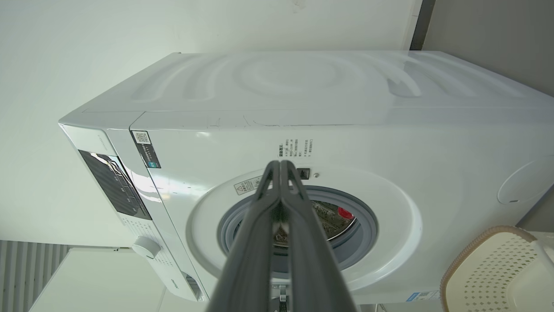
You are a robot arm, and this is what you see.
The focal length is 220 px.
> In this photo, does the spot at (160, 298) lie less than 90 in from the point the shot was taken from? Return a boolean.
true
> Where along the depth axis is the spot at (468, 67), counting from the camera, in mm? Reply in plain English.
Seen from the camera, the spot at (468, 67) lies at a depth of 518 mm.
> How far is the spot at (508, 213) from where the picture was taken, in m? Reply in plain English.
Measured from the camera, the spot at (508, 213) is 0.398 m away.
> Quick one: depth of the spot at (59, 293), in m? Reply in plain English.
From the lens, the spot at (59, 293) is about 1.119 m away.
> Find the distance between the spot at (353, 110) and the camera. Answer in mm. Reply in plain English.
Looking through the camera, the spot at (353, 110) is about 318 mm away.
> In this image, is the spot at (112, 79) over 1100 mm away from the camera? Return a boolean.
false
